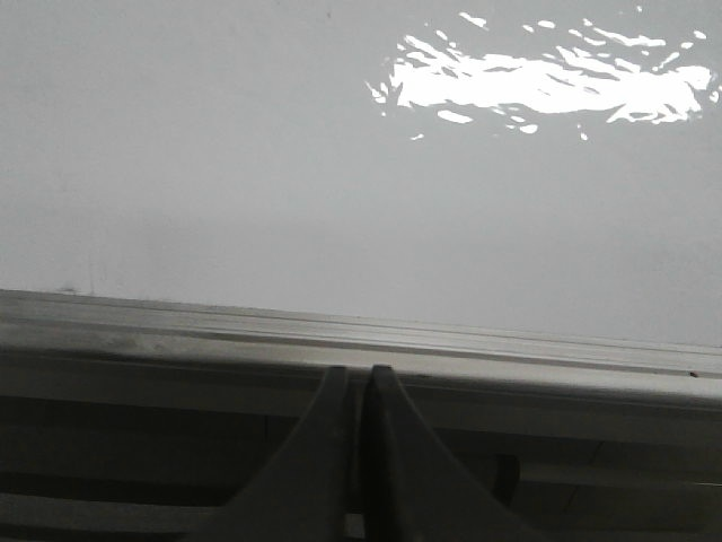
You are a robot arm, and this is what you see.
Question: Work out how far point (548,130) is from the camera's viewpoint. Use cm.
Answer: 23.5 cm

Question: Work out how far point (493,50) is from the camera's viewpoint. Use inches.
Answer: 9.1 in

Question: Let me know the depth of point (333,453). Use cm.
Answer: 8.0 cm

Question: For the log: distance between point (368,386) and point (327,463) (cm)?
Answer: 2.6 cm

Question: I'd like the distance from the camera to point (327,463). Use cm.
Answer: 7.7 cm

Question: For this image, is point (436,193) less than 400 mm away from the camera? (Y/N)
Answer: Y

